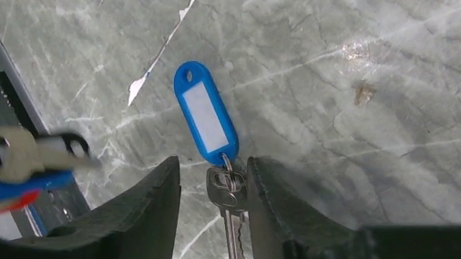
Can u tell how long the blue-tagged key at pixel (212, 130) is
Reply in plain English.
close to 1.7 inches

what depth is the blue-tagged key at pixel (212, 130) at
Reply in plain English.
Looks like 6.2 inches.

